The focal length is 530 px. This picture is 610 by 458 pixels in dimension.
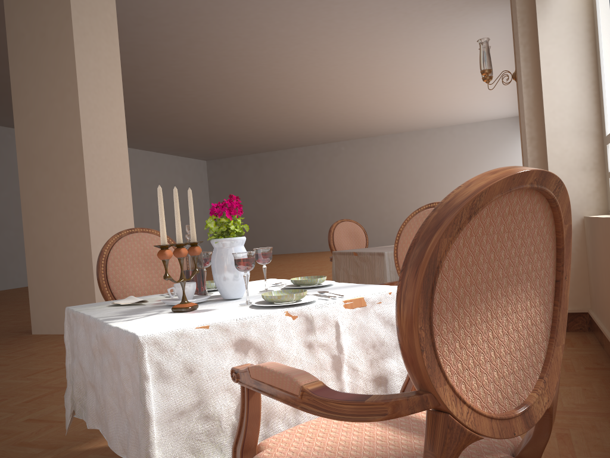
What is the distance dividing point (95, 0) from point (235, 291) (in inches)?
203

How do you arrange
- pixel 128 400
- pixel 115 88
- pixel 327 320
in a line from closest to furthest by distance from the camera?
pixel 128 400
pixel 327 320
pixel 115 88

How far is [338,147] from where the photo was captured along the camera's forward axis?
19.5 meters

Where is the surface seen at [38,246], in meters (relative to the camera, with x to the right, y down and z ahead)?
(-2.76, 0.12, 5.46)

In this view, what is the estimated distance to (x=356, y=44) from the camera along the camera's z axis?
9.18m

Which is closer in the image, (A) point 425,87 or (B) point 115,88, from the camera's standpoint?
(B) point 115,88

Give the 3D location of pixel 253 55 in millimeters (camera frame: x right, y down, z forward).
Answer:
(-908, -3173, 9307)

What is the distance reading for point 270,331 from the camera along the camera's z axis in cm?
121

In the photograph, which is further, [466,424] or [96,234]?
[96,234]

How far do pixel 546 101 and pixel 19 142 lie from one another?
197 inches

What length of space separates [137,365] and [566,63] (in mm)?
3646

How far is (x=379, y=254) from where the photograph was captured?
3.48 metres

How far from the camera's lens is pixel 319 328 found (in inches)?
50.7

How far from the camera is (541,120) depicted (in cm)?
388

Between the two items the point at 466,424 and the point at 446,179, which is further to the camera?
the point at 446,179

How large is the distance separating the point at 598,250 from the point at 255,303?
2.56 meters

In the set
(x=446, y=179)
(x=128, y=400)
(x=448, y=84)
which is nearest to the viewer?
(x=128, y=400)

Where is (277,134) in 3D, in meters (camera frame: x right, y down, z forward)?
(-0.87, -3.25, 17.05)

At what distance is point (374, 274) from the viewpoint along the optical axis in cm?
355

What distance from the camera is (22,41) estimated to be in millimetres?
5426

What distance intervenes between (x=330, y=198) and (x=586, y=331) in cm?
1619

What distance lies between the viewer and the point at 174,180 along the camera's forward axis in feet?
63.9

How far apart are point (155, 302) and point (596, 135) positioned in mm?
3271
